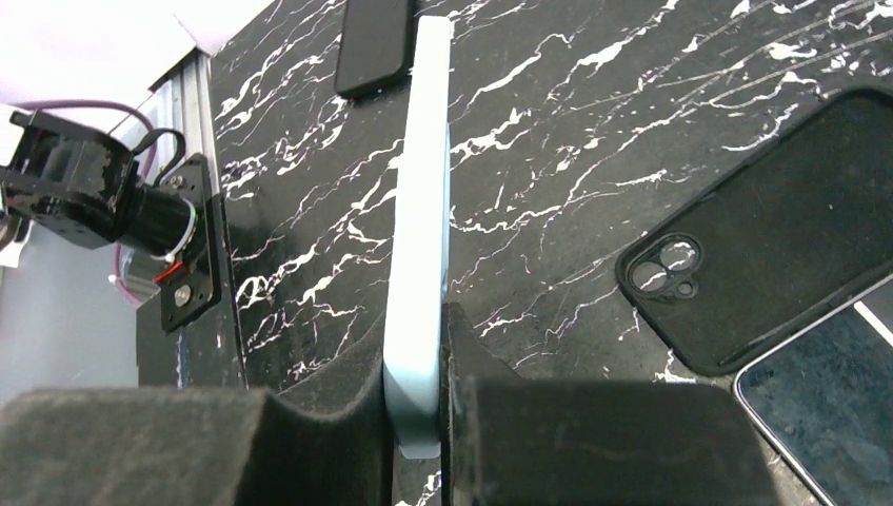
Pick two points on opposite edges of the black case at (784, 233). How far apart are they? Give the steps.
Real span ≈ 8.1 cm
Edges: (738, 165), (835, 307)
Apparent span = √((835 - 738)² + (307 - 165)²) = 172 px
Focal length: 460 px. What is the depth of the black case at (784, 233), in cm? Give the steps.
Depth = focal length × real span / apparent span = 460 × 8.1 / 172 = 21.7 cm
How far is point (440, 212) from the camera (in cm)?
11.5
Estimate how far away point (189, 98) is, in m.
0.57
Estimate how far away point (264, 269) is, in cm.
38.7
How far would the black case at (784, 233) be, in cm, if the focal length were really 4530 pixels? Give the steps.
Depth = focal length × real span / apparent span = 4530 × 8.1 / 172 = 213.3 cm
